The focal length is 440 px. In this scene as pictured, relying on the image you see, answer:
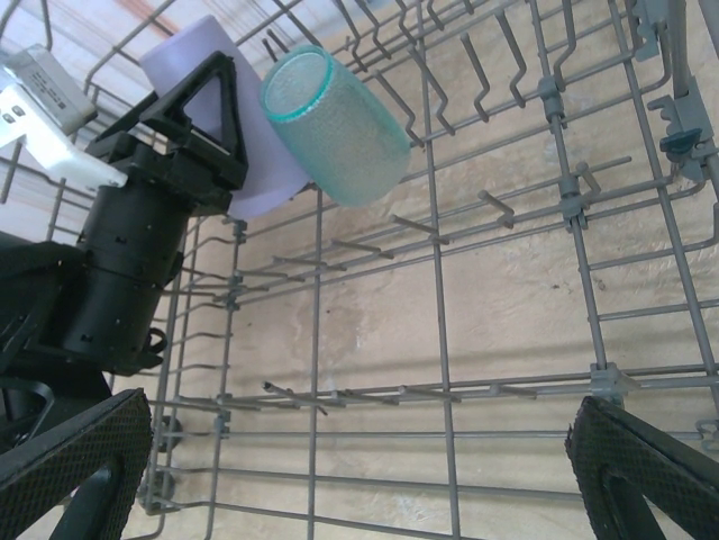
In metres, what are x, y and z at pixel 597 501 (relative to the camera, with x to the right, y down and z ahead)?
(0.046, 0.045, 0.084)

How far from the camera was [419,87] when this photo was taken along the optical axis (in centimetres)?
40.9

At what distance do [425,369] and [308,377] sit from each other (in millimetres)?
114

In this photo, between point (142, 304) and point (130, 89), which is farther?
point (130, 89)

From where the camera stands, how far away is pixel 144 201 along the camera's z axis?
0.27 m

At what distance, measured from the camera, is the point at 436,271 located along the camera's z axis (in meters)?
0.33

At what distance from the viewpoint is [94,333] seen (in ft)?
0.81

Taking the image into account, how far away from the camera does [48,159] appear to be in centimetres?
23.5

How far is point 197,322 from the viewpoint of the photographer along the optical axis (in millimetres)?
505

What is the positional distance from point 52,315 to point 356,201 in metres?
0.20

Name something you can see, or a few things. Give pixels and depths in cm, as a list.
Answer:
- teal cup (337, 124): 27.3 cm

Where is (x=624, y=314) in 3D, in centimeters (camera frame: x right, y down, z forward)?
(15.6, 2.8, 25.7)

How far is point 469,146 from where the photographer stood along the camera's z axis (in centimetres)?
35.7

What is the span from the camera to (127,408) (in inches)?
3.40

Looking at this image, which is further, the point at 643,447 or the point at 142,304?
the point at 142,304

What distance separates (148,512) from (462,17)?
56.1 cm

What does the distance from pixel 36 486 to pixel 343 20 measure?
0.59 m

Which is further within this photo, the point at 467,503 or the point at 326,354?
the point at 326,354
